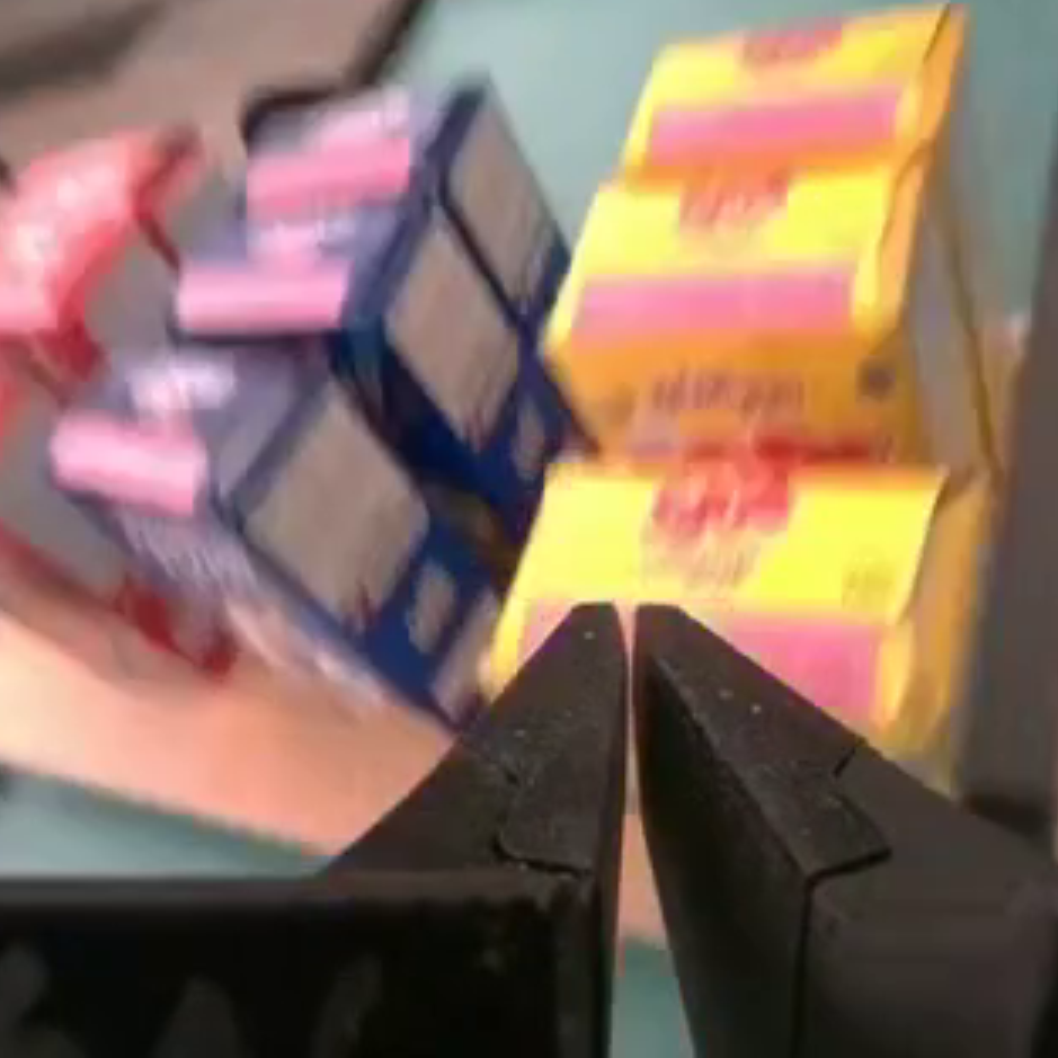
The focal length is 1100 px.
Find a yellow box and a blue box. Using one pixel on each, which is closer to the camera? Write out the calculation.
Yellow box: pixel (762, 329), depth ≈ 19.8 cm
Blue box: pixel (356, 282), depth ≈ 25.8 cm
Depths: 19.8 < 25.8
Closer: yellow box
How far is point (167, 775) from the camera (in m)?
0.355
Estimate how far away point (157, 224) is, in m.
0.337
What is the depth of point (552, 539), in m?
0.189
